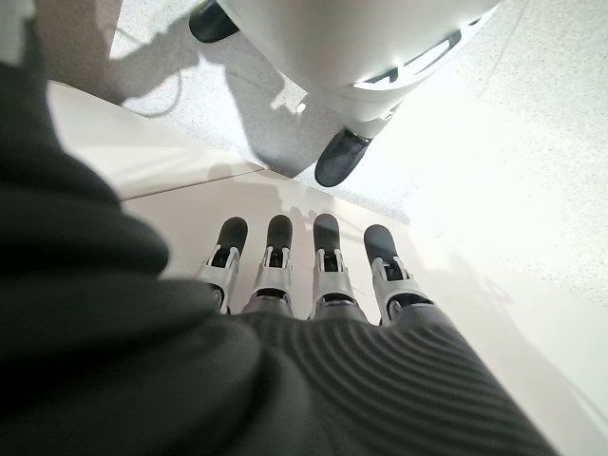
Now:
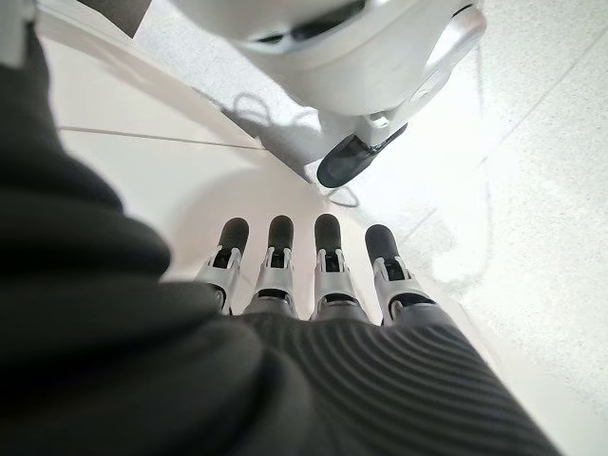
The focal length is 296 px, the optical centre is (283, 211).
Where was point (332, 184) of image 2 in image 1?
[331, 183]
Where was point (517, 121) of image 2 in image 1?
[486, 77]
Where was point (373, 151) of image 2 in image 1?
[366, 142]
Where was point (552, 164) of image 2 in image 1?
[528, 108]
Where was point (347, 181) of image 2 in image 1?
[345, 177]
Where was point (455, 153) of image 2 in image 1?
[439, 122]
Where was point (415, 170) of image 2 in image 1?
[408, 147]
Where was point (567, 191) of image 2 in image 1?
[549, 128]
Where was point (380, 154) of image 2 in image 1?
[371, 143]
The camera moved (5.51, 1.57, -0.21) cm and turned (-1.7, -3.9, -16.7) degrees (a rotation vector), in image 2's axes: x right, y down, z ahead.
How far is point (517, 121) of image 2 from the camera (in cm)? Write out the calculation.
Same point in image 1: (486, 77)
Lens distortion: too large to triangulate
Depth ≈ 46.8 cm
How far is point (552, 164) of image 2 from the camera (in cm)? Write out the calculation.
Same point in image 1: (528, 108)
Lens distortion: too large to triangulate
Depth ≈ 46.6 cm
